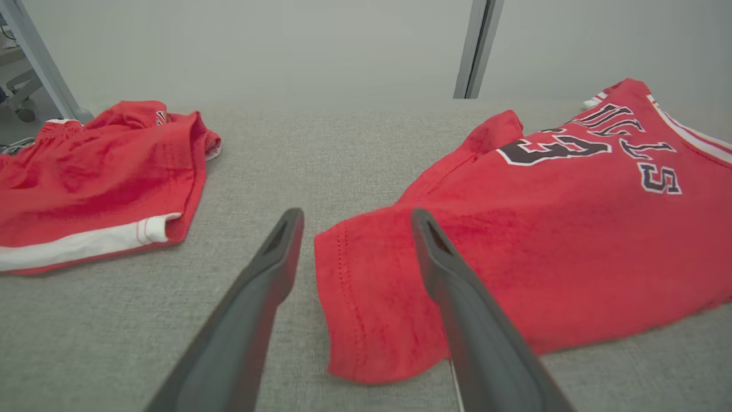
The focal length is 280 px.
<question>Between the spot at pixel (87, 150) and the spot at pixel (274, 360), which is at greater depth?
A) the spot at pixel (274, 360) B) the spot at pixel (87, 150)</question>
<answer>B)</answer>
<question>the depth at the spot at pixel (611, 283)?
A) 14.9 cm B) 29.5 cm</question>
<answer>A)</answer>
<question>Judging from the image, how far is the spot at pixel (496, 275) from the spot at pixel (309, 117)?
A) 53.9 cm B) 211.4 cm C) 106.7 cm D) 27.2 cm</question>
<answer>D)</answer>
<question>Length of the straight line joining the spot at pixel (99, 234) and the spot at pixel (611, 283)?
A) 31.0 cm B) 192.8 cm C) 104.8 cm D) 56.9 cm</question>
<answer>A)</answer>
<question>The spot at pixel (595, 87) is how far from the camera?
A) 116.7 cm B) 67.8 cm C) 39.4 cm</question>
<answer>B)</answer>
